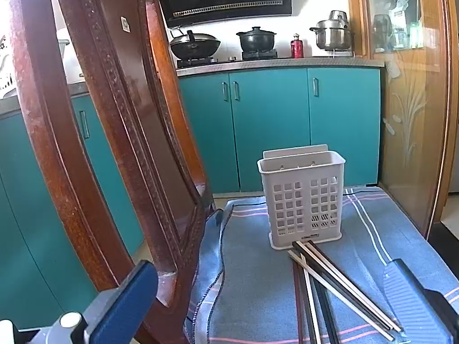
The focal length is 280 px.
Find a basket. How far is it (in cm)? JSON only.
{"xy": [302, 180], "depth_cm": 46.3}
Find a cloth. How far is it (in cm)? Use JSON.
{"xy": [242, 312], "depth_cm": 36.4}
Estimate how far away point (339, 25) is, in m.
1.585
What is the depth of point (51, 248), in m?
0.626
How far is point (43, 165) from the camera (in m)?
0.156
